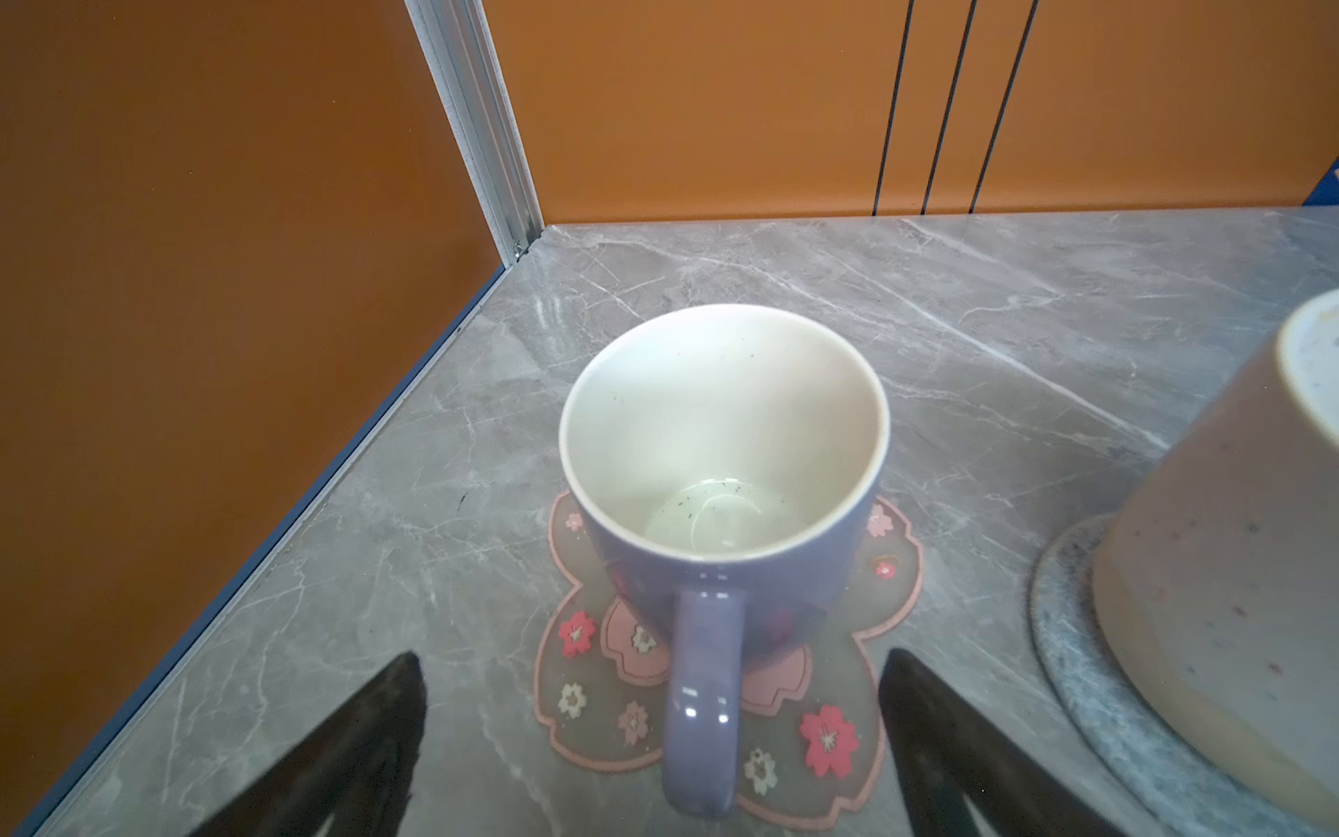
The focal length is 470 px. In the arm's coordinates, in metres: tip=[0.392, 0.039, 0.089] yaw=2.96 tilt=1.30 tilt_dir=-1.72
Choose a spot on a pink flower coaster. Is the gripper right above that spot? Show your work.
Pink flower coaster: at (811, 725)
Where the gripper would land: (651, 687)
Error right in the image ≈ 0.043 m
Error up in the image ≈ 0.011 m, ignoring height (the point only appears below the landing spot because of the viewpoint)
Image right, in the arm's axes = (cos(yaw), sin(yaw)) = (cos(2.96), sin(2.96)) = (-0.984, 0.181)
Image up, in the arm's axes = (-sin(yaw), cos(yaw)) = (-0.181, -0.984)
Move = error right × image right + error up × image up = 0.043 × (-0.984, 0.181) + 0.011 × (-0.181, -0.984) = (-0.044, -0.003) m
Goal = tip + move = (0.392, 0.039) + (-0.044, -0.003) = (0.348, 0.036) m
Distance to move = √((-0.044)² + (-0.003)²) = 0.044 m
Lined up (within 0.02 m)? 0.044 ≥ 0.02, so no
